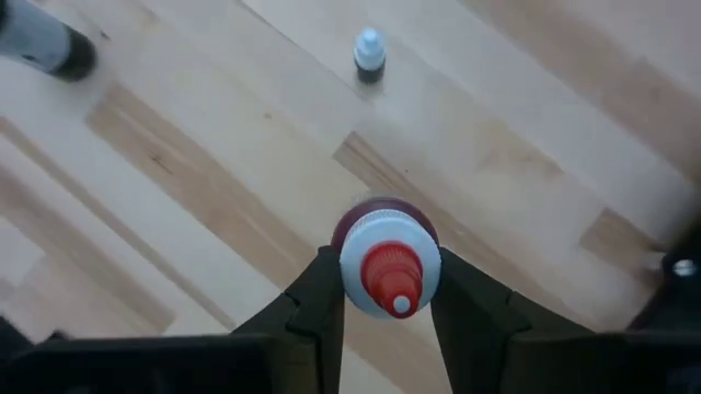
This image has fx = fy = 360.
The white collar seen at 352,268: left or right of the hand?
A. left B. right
A
